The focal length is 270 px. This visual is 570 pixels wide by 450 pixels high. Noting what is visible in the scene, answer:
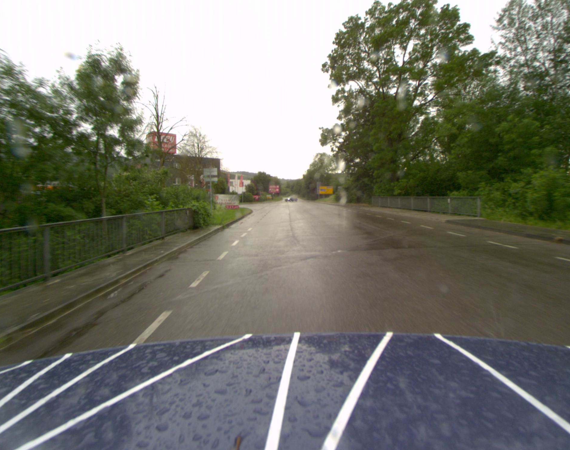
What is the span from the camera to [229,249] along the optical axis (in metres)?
8.86

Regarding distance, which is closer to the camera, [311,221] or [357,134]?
[311,221]

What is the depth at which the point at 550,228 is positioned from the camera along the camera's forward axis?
9.86 metres

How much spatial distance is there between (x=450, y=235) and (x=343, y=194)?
3731 centimetres

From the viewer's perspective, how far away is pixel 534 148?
50.5 ft

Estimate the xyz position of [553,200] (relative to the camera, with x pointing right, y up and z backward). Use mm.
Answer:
(10171, 931, -9795)

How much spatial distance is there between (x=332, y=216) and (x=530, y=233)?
11.1m

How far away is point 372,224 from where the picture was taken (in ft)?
44.1

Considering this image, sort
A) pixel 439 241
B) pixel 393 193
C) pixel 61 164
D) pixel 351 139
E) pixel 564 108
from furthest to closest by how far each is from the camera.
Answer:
pixel 351 139
pixel 393 193
pixel 564 108
pixel 61 164
pixel 439 241

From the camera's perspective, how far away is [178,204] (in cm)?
1610

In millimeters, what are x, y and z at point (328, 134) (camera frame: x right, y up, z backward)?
(5338, 10951, -31999)

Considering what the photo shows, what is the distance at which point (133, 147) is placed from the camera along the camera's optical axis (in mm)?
11788

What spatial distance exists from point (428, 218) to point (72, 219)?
15309 mm

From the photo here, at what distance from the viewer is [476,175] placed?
754 inches

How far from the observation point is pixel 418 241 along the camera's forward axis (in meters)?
8.86

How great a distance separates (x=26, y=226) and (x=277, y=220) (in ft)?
38.6

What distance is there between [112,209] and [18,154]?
5.01 m

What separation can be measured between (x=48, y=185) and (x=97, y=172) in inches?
74.7

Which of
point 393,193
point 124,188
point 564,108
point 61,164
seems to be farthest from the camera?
point 393,193

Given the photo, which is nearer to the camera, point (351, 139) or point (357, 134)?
point (357, 134)

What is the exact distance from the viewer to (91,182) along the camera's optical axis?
36.4 ft

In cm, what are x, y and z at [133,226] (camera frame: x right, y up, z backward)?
(-407, -2, -770)

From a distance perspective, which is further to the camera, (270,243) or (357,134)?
(357,134)
